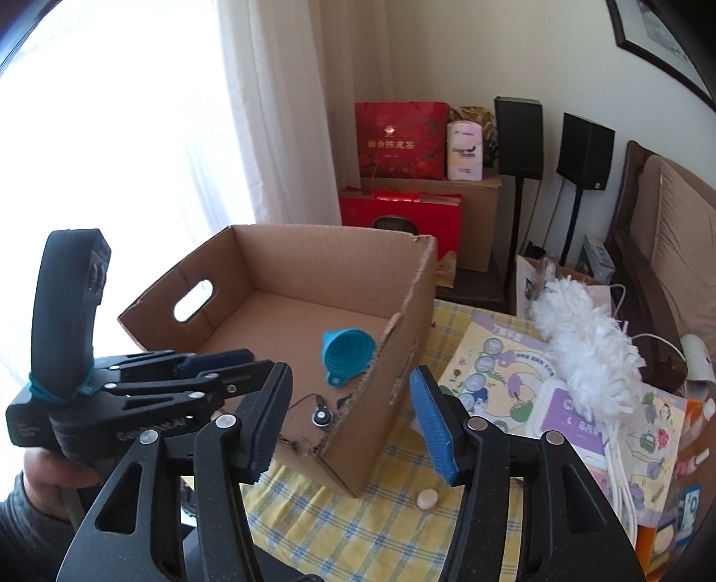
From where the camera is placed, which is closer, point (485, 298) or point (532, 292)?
point (532, 292)

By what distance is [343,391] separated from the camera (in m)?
0.317

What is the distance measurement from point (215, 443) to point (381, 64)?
1023mm

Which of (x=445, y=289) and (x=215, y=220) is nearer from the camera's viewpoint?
(x=215, y=220)

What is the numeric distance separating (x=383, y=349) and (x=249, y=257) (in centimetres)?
35.9

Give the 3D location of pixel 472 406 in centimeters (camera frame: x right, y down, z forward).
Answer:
(11.5, 10.4, 22.9)

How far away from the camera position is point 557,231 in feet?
2.694

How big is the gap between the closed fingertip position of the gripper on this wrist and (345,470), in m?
0.087

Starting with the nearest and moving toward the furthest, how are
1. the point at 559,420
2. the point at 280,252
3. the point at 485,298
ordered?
1. the point at 559,420
2. the point at 280,252
3. the point at 485,298

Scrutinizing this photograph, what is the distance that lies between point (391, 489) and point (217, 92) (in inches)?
22.07

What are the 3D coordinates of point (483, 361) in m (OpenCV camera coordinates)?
(0.138, 0.067, 0.258)

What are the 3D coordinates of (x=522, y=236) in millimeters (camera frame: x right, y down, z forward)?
(668, -236, 908)

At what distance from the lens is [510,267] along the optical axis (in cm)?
88.2

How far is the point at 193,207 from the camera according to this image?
1.277 feet

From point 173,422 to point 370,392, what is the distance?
11.9cm

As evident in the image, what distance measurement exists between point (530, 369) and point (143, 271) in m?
0.540

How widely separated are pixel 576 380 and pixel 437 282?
57.4cm

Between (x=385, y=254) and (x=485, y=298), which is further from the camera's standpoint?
(x=485, y=298)

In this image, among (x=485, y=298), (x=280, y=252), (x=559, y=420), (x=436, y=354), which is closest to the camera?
(x=559, y=420)

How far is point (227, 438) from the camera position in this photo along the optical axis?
6.5cm

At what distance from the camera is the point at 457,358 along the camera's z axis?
27.0 cm

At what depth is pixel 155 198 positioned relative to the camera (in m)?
0.329

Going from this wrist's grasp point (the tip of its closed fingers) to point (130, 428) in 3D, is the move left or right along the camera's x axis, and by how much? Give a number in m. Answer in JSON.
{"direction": "left", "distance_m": 0.091}

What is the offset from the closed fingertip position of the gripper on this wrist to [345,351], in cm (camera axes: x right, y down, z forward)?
(-0.7, 2.9, 19.7)

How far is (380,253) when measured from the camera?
0.336 meters

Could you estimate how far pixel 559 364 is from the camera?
203 mm

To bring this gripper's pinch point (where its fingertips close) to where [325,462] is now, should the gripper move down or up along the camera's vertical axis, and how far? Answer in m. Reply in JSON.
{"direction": "down", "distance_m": 0.056}
